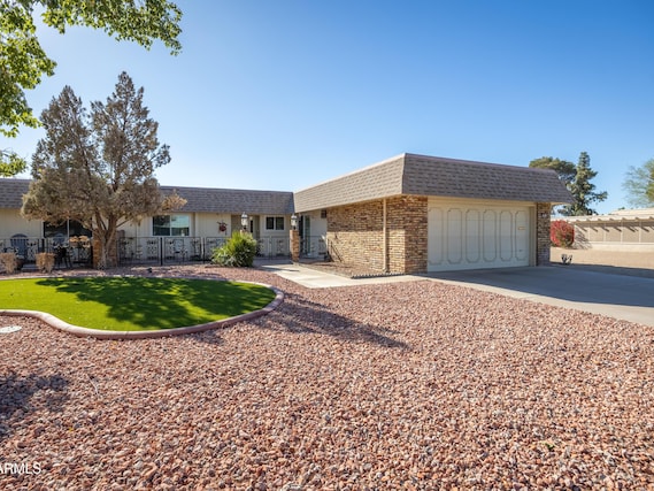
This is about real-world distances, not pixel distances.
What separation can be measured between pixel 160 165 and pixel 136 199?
1853 mm

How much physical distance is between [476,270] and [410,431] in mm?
10709

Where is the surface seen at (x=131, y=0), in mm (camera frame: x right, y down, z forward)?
(-4266, -5349, 7437)

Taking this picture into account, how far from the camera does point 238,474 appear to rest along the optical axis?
2.17 meters

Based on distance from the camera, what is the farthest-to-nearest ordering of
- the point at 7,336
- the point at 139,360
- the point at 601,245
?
1. the point at 601,245
2. the point at 7,336
3. the point at 139,360

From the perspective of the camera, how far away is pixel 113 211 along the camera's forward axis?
12.3 meters

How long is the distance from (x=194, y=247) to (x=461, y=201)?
1303 centimetres

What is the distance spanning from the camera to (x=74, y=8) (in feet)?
24.8

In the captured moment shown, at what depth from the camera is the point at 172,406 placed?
9.88 ft

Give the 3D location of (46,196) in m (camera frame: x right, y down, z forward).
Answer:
(-9.68, -1.71, 11.75)

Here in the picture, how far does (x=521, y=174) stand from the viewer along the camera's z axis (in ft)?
41.6

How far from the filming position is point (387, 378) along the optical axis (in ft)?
11.8

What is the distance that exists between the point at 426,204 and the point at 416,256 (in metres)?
1.80

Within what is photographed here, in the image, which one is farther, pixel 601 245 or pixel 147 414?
pixel 601 245

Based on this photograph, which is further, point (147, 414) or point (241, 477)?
point (147, 414)

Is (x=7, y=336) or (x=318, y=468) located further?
(x=7, y=336)

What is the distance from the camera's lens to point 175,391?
3.29 metres

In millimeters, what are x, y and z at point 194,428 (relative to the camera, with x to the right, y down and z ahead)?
(-1034, 1431, 2665)

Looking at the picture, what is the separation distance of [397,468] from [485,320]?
14.0 ft

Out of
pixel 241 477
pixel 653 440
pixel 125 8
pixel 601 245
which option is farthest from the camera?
pixel 601 245

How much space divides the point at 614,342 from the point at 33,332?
835cm

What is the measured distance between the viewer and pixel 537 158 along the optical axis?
48.1 m

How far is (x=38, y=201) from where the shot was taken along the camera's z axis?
11.7 metres
